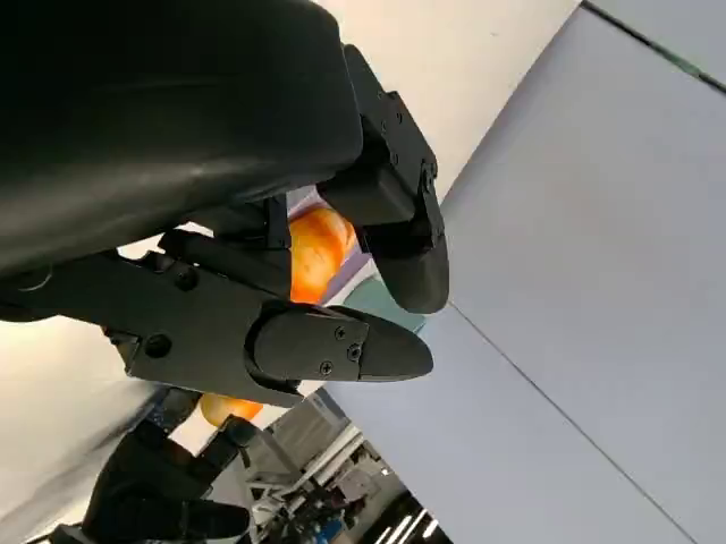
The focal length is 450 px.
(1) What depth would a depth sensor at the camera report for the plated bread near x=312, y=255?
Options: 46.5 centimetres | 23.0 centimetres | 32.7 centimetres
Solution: 32.7 centimetres
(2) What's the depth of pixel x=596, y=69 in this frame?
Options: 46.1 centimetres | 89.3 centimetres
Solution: 46.1 centimetres
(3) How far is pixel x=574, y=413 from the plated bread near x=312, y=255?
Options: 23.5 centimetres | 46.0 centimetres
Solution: 46.0 centimetres
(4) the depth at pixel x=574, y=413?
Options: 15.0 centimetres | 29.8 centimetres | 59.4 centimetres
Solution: 59.4 centimetres
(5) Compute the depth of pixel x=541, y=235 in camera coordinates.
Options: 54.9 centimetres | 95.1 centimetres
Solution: 54.9 centimetres
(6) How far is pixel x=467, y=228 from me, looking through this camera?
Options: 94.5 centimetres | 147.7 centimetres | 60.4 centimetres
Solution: 60.4 centimetres
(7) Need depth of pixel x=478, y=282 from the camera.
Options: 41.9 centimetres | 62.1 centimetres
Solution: 62.1 centimetres
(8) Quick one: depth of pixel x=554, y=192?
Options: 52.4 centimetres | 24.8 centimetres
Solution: 52.4 centimetres
